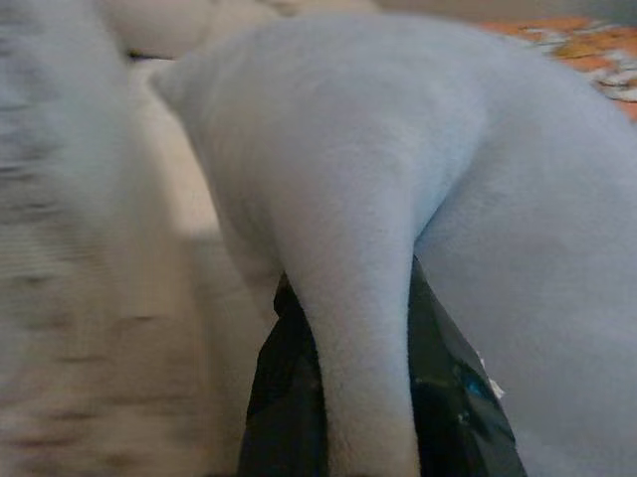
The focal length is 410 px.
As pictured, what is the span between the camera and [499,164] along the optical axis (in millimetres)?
111

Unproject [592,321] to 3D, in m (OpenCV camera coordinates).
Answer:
(0.058, 0.017, 0.087)

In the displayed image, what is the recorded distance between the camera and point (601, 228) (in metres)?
0.102

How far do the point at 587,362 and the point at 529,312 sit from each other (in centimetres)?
1.5

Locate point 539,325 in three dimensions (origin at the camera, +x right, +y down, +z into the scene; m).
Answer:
(0.049, 0.019, 0.091)

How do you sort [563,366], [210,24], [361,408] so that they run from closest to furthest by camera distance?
[361,408]
[563,366]
[210,24]

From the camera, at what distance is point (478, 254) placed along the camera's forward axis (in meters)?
0.104

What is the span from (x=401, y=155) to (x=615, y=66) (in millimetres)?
1078

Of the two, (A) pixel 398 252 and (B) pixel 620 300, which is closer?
(A) pixel 398 252

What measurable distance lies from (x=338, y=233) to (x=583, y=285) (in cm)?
6.3

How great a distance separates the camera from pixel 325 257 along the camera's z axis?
0.064 meters

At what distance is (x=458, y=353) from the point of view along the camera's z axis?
0.062 meters

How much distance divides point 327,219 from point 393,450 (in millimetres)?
36

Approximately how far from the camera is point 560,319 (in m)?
0.089

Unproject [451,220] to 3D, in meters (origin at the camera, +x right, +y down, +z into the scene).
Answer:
(0.033, -0.005, 0.104)

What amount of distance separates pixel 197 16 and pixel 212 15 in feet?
0.108

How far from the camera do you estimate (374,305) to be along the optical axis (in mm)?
60

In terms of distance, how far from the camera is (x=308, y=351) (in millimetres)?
60

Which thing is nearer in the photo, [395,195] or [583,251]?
[395,195]

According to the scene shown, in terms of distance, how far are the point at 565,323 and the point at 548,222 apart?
27 mm

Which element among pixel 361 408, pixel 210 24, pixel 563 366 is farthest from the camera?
pixel 210 24

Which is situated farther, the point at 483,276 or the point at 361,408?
the point at 483,276

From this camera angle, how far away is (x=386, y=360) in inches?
2.28
